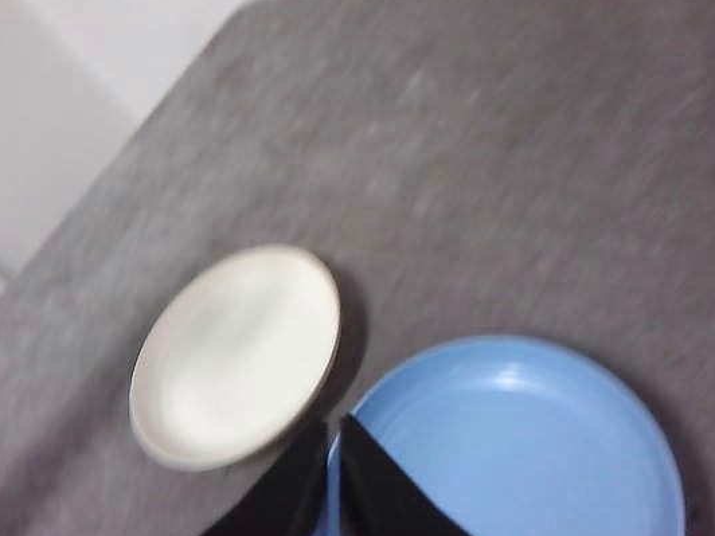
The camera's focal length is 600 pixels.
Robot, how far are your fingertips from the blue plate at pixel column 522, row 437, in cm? approximately 26.9 centimeters
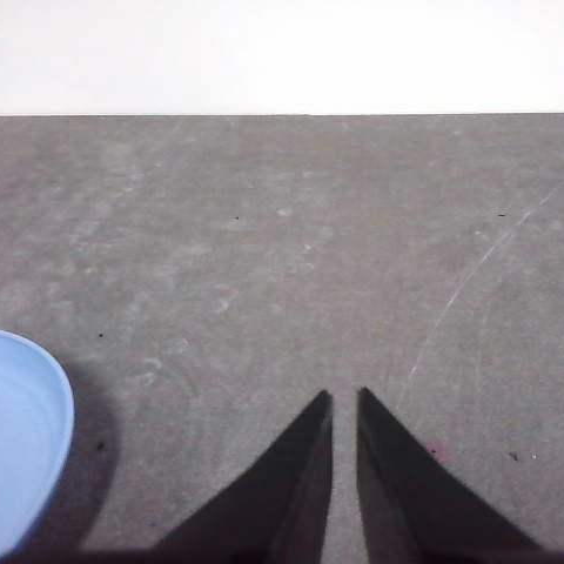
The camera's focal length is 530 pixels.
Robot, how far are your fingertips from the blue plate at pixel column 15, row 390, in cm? approximately 22.2 centimeters
